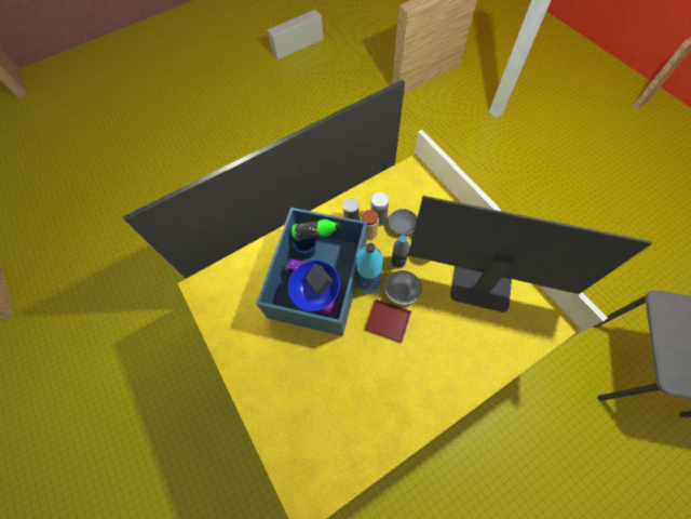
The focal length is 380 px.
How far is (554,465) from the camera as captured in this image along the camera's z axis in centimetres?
179.1

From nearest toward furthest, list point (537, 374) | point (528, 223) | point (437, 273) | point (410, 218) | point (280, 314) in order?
point (528, 223) < point (280, 314) < point (437, 273) < point (410, 218) < point (537, 374)

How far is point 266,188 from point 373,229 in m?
0.500

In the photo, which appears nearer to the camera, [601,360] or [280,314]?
[280,314]

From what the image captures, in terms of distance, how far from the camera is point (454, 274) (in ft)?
4.937

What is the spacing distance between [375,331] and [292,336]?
310mm

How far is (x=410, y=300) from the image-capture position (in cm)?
145.6

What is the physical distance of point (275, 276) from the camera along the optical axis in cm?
143.4

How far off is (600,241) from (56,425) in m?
2.507

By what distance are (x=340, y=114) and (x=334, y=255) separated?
56.8 cm

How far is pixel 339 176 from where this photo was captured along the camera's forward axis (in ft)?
6.144

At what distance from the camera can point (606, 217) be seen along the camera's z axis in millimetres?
2355

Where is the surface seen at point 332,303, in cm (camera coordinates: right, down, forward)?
(-4.9, 15.8, 138.8)

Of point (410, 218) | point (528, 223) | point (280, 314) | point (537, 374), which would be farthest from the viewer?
point (537, 374)

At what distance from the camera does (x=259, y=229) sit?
1846mm

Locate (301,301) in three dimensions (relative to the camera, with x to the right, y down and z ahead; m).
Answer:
(-0.158, 0.150, 1.386)

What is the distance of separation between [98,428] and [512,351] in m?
1.995

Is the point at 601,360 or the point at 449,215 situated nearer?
the point at 449,215

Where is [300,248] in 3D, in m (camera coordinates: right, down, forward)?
(-0.184, -0.047, 1.574)

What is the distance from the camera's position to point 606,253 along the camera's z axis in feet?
3.550

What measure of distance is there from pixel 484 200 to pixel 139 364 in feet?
6.301

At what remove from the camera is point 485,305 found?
1.444m
